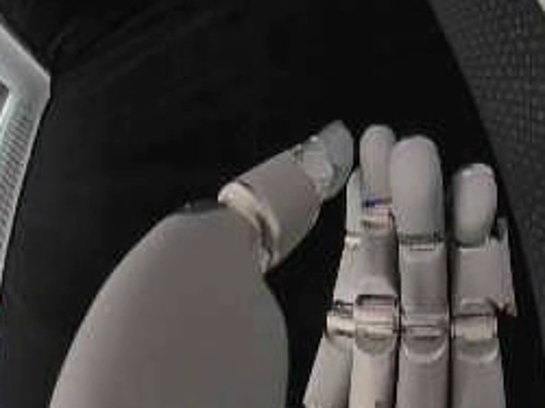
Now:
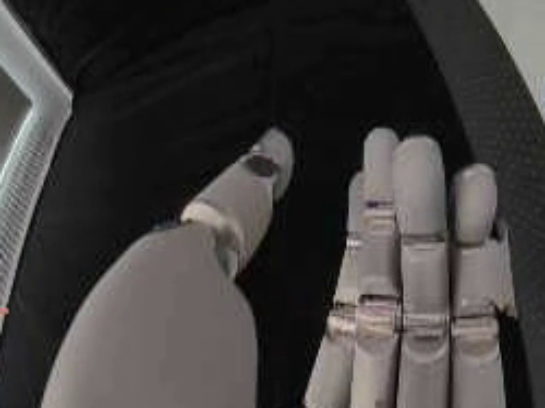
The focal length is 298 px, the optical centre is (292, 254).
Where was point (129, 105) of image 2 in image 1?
[107, 78]
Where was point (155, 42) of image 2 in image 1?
[130, 11]
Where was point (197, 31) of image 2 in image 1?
out of view
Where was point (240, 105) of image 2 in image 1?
[217, 60]
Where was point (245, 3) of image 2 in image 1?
out of view
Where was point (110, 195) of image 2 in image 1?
[91, 169]
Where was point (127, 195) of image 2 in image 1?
[108, 166]
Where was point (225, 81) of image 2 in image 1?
[201, 38]
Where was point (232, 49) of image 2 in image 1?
[207, 5]
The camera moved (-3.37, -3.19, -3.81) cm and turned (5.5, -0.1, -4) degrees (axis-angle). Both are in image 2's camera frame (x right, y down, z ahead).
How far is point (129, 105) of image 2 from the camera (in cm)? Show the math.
Same point in image 1: (107, 78)
Lens distortion: too large to triangulate
Estimated depth: about 118.2 cm
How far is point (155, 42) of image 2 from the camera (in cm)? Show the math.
Same point in image 1: (130, 11)
Lens distortion: too large to triangulate
Estimated depth: about 128.0 cm
